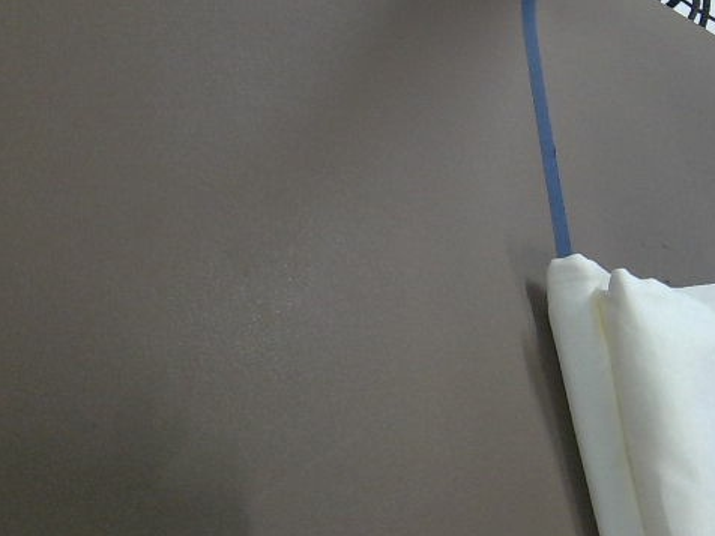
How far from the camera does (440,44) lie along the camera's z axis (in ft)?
1.076

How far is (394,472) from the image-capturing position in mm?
229

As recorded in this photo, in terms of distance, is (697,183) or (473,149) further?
(697,183)

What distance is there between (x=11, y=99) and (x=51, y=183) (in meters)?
0.029

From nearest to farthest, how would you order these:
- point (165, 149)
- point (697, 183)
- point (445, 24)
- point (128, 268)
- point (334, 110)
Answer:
point (128, 268), point (165, 149), point (334, 110), point (445, 24), point (697, 183)

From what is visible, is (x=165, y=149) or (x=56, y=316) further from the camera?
(x=165, y=149)

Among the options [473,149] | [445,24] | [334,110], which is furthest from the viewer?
[445,24]

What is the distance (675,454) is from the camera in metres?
0.291

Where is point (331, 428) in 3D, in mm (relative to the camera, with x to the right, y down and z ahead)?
(-8, 52, 222)

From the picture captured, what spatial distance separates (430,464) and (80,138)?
0.509 ft

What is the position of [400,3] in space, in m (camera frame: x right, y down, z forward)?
(0.019, -0.120, 0.323)

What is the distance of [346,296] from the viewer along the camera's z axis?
0.805ft

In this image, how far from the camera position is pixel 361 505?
0.714 ft

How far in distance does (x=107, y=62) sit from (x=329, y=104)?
0.280 feet

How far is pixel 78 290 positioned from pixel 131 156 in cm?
4.9

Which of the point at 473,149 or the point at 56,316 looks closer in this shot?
the point at 56,316

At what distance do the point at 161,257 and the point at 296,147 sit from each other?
0.237ft

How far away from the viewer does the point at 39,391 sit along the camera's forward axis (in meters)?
0.180

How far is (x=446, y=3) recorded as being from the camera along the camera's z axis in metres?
0.342

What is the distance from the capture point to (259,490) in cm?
20.2

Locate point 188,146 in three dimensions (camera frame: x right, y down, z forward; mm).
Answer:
(-57, -41, 233)

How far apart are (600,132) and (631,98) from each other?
0.161ft

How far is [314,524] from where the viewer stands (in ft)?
0.679
